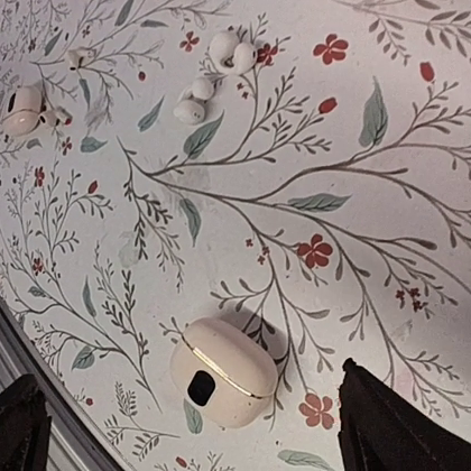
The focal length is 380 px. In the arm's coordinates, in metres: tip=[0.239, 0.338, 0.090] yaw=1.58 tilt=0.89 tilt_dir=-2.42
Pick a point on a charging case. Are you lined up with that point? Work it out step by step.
Charging case: at (224, 372)
Spot straight below the gripper: (308, 342)
Gap right in the image ≈ -0.029 m
Gap up in the image ≈ -0.012 m
Image right, in the arm's axes = (cos(yaw), sin(yaw)) = (cos(1.58), sin(1.58)) = (-0.009, 1.000)
Image up, in the arm's axes = (-sin(yaw), cos(yaw)) = (-1.000, -0.009)
Move = gap right × image right + gap up × image up = -0.029 × (-0.009, 1.000) + (-0.012) × (-1.000, -0.009) = (0.012, -0.029) m
New position = tip + move = (0.239, 0.338) + (0.012, -0.029) = (0.251, 0.309) m
Distance to move = √(0.012² + (-0.029)²) = 0.031 m
Lined up (within 0.02 m)? 0.031 ≥ 0.02, so no
